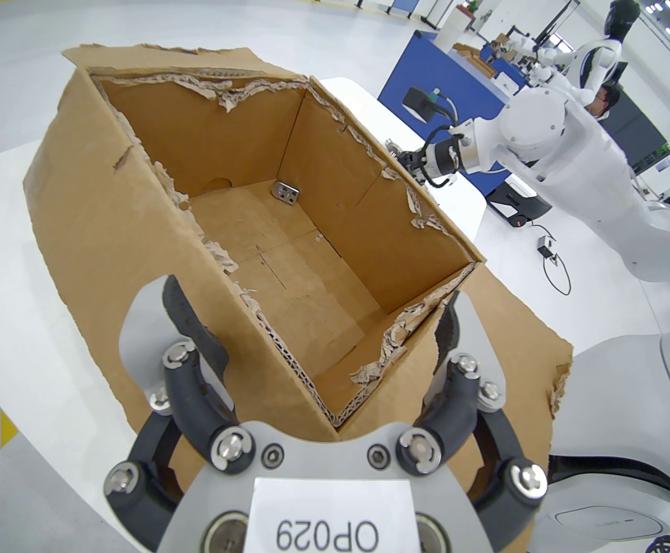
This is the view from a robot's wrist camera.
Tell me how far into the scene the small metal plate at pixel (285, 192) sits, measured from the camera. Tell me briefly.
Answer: The camera is separated from the small metal plate at pixel (285, 192) by 40.3 cm.
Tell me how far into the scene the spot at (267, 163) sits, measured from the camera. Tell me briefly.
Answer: The camera is separated from the spot at (267, 163) by 38.6 cm.
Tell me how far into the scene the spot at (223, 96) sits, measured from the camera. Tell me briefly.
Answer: The camera is separated from the spot at (223, 96) by 26.4 cm.
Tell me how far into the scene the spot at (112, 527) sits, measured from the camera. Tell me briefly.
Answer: The camera is separated from the spot at (112, 527) by 17.0 cm.
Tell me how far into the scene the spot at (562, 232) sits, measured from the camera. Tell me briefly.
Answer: The camera is separated from the spot at (562, 232) by 271.9 cm.
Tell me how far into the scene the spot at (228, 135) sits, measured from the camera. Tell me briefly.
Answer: The camera is separated from the spot at (228, 135) by 30.5 cm.
